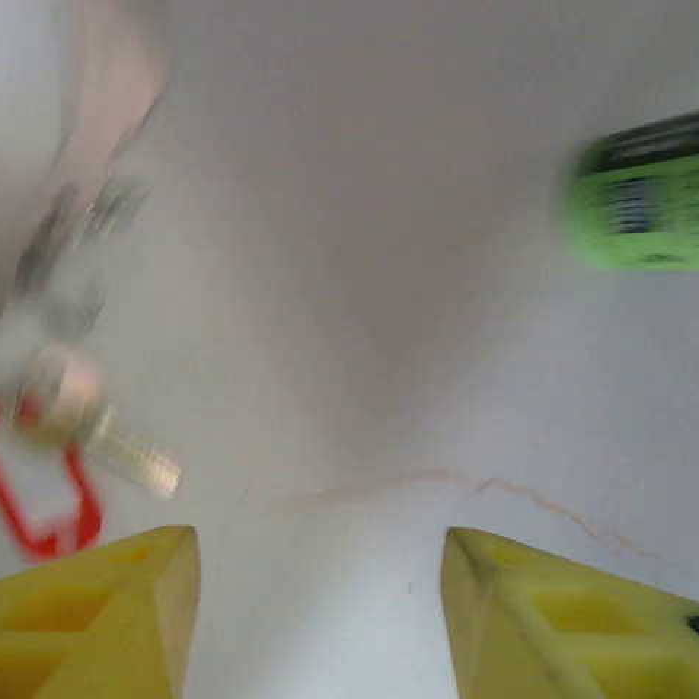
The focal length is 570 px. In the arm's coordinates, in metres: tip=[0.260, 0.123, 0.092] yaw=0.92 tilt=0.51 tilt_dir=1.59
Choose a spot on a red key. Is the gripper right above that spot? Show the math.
Red key: pixel (35, 492)
Going straight down, the gripper lands at: (209, 420)
Gap right in the picture ≈ -0.048 m
Gap up in the picture ≈ -0.015 m
Picture right, in the arm's axes = (cos(yaw), sin(yaw)) = (cos(0.92), sin(0.92)) = (0.606, 0.796)
Picture up, in the arm's axes = (-sin(yaw), cos(yaw)) = (-0.796, 0.606)
Move = gap right · picture right + gap up · picture up = -0.048 · (0.606, 0.796) + (-0.015) · (-0.796, 0.606) = (-0.017, -0.047) m
New position = tip + move = (0.260, 0.123) + (-0.017, -0.047) = (0.243, 0.076) m
Length of the move = √((-0.017)² + (-0.047)²) = 0.050 m
Lined up (within 0.02 m)? 0.050 ≥ 0.02, so no
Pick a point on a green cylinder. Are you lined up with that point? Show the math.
Green cylinder: pixel (680, 197)
Going straight down, the gripper lands at: (209, 420)
Gap right in the picture ≈ 0.129 m
Gap up in the picture ≈ 0.067 m
Picture right, in the arm's axes = (cos(yaw), sin(yaw)) = (cos(0.92), sin(0.92)) = (0.606, 0.796)
Picture up, in the arm's axes = (-sin(yaw), cos(yaw)) = (-0.796, 0.606)
Move = gap right · picture right + gap up · picture up = 0.129 · (0.606, 0.796) + 0.067 · (-0.796, 0.606) = (0.025, 0.143) m
New position = tip + move = (0.260, 0.123) + (0.025, 0.143) = (0.285, 0.266) m
Length of the move = √(0.025² + 0.143²) = 0.145 m
Lined up (within 0.02 m)? 0.145 ≥ 0.02, so no
